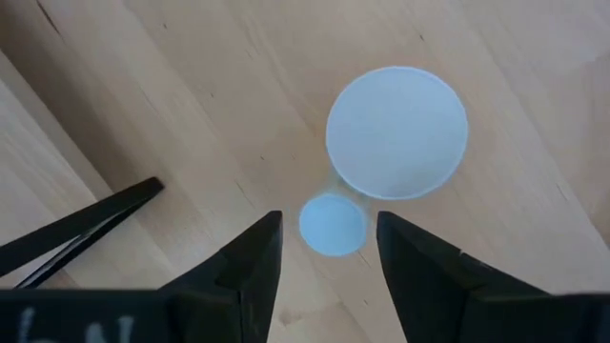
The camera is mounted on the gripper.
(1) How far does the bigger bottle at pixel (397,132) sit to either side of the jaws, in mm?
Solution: 20 millimeters to the right
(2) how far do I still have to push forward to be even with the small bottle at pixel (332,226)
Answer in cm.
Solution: 0.8 centimeters
